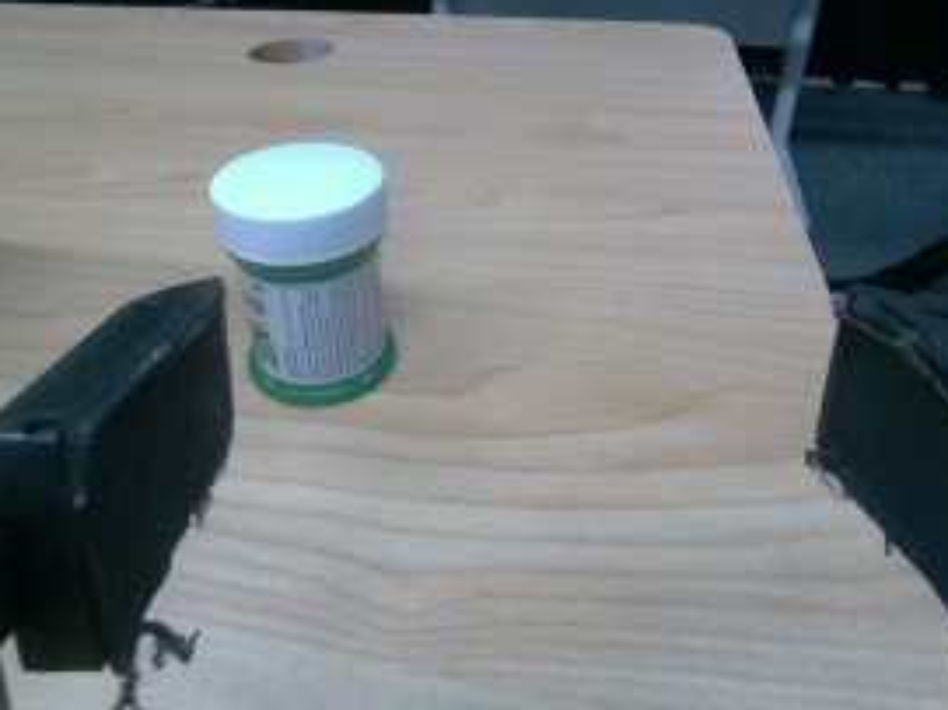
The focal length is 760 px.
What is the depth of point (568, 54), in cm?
41.8
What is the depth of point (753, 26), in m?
1.441
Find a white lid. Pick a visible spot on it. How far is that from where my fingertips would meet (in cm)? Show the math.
Where the fingertips would meet: pixel (509, 348), depth ≈ 11.2 cm
White lid: pixel (299, 197), depth ≈ 16.8 cm
Forward = object depth - fingertip depth = 16.8 - 11.2 = 5.6 cm
Right of the fingertips ≈ -4.2 cm
Down from the fingertips ≈ -2.9 cm
Distance = √(forward² + right² + down²) = √(5.6² + (-4.2)² + (-2.9)²) = 7.6 cm
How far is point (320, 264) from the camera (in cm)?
16.9
